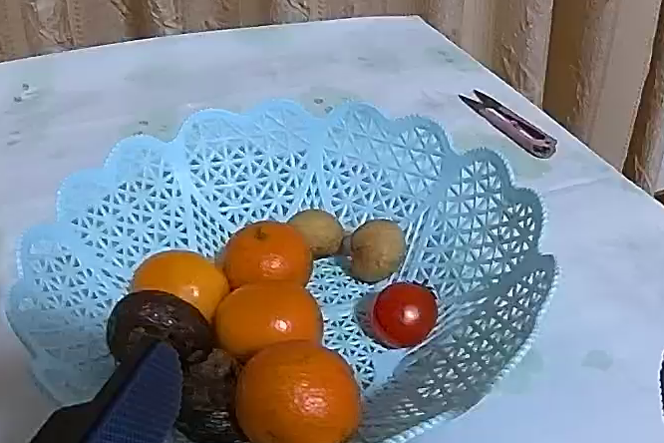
[request] Suppose a fan blew on the light-blue lattice basket at column 483, row 208 from the side that faces the centre of the picture. Which way would it get pushed, right or left?
[reply] right
[request] Scanning this image right to left, as in Arabic, would you reach the light-blue lattice basket at column 483, row 208 after or before the centre?
[reply] before
